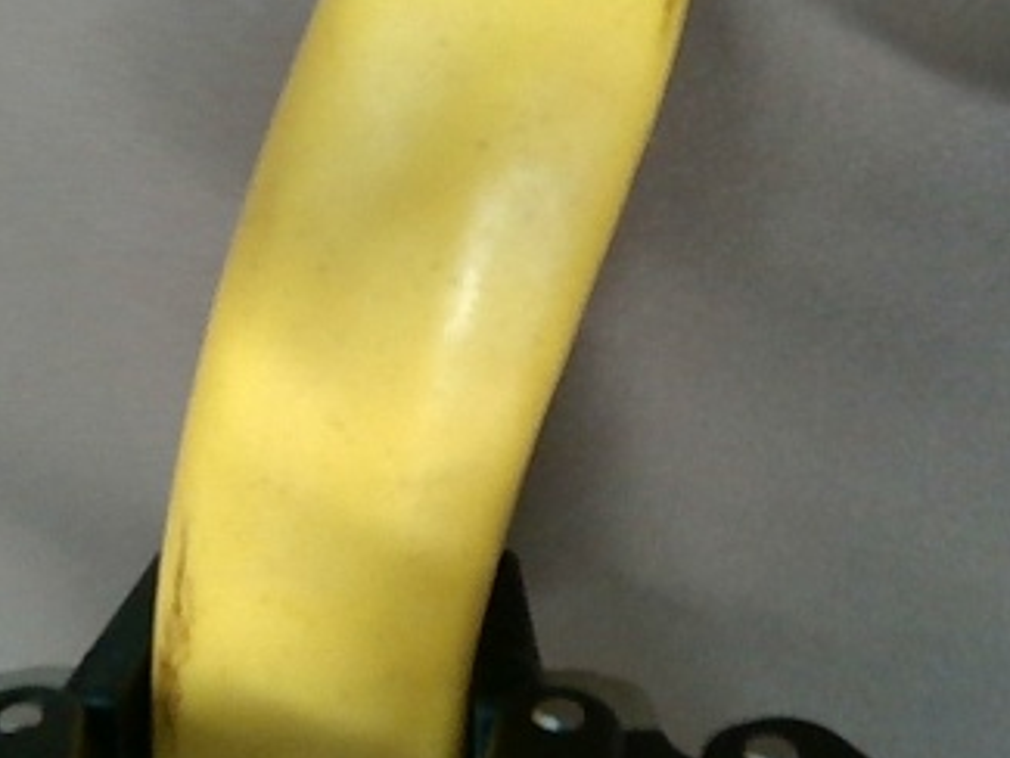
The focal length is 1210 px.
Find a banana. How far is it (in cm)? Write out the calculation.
Location: (467, 113)
Edge pixels: (225, 272), (560, 366)
Apparent size = sqrt((560 - 225)^2 + (366 - 272)^2) = 348 px
Physical size: about 3.5 cm
Distance = focal length * physical size / apparent size = 1210 * 3.5 / 348 = 12.2 cm
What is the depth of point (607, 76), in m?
0.11
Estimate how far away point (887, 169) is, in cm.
14.1
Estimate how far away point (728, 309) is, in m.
0.15
